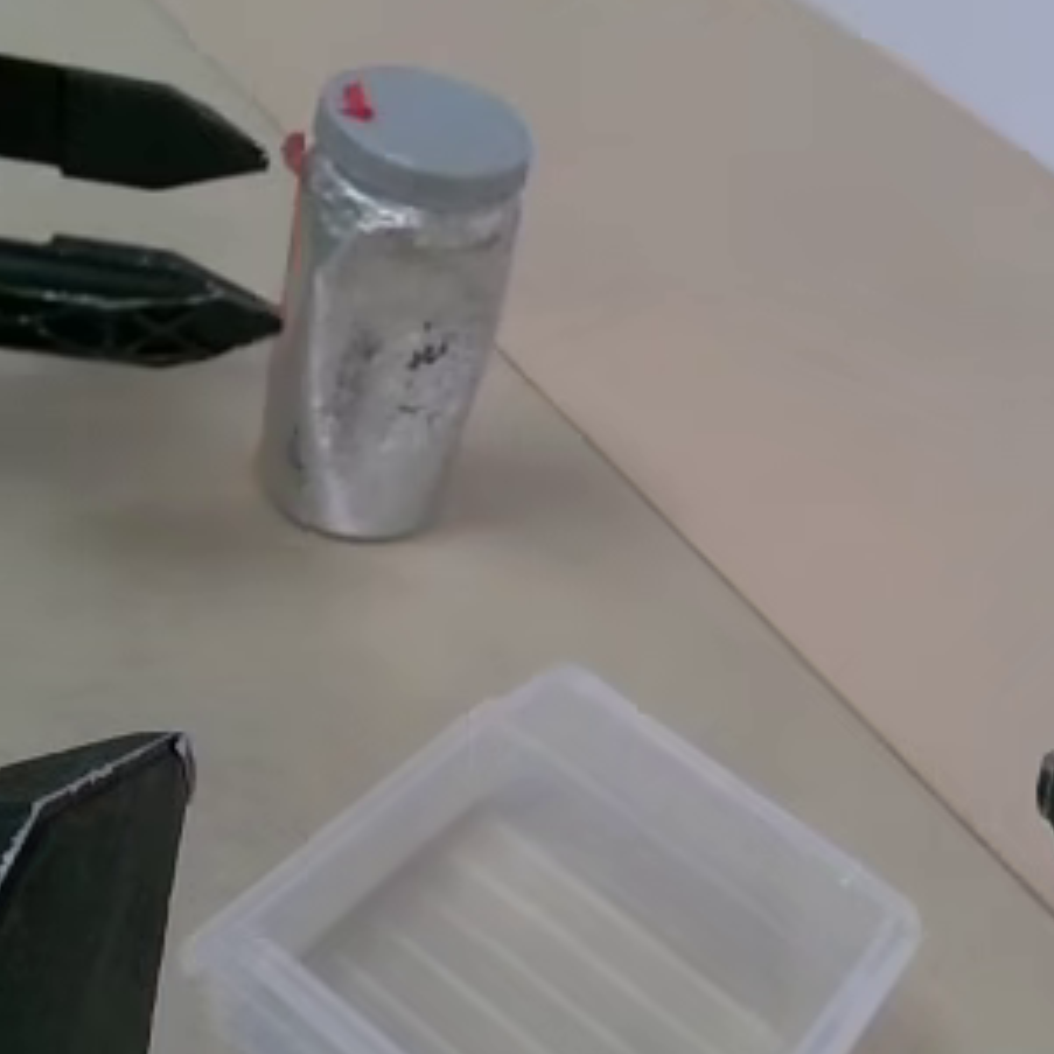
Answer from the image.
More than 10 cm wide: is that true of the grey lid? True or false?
False
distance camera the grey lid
30.6 cm
